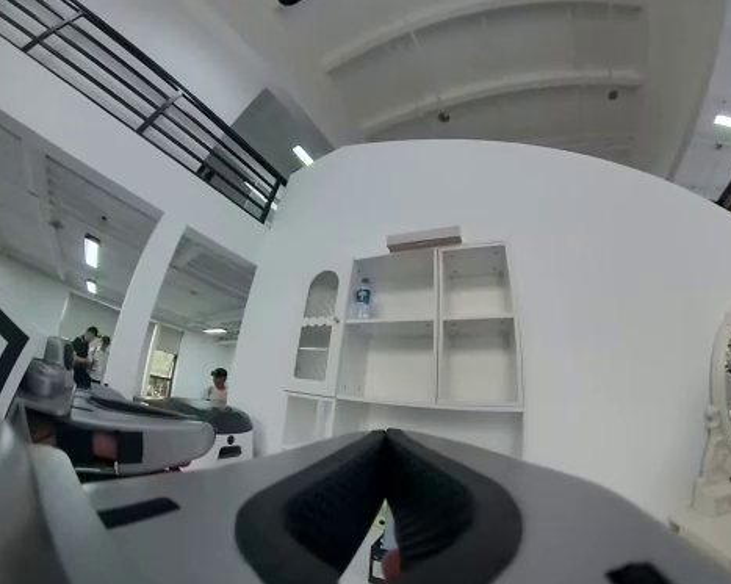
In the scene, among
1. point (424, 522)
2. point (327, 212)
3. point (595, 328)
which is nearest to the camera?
point (424, 522)

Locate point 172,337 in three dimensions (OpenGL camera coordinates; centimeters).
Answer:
(-463.7, -96.4, -482.1)

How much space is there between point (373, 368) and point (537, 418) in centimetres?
76.0

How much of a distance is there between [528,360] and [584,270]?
1.633 feet

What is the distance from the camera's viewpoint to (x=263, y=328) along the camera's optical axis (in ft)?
5.803

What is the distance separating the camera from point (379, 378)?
1.077m

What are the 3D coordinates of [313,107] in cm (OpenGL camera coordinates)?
(-87.1, 297.3, -333.7)

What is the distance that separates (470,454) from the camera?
0.243ft

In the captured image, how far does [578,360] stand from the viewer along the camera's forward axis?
0.682 metres

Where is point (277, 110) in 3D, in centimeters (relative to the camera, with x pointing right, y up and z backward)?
(-164.1, 333.2, -374.4)

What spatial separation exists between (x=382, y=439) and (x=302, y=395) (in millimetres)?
965

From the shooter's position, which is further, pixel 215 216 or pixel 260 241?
pixel 260 241

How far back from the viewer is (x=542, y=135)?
3.182m

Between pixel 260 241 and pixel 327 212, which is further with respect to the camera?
pixel 260 241

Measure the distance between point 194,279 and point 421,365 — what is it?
3172mm

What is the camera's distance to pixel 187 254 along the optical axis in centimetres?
230.2

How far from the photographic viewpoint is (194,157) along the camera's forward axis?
1.988 metres

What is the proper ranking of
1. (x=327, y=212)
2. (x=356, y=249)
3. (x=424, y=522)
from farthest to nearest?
(x=327, y=212) > (x=356, y=249) > (x=424, y=522)

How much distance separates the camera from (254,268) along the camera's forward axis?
237.3 centimetres

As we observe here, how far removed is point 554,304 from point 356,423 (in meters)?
1.025

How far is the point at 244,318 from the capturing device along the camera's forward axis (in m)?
1.994

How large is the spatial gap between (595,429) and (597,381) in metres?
0.188
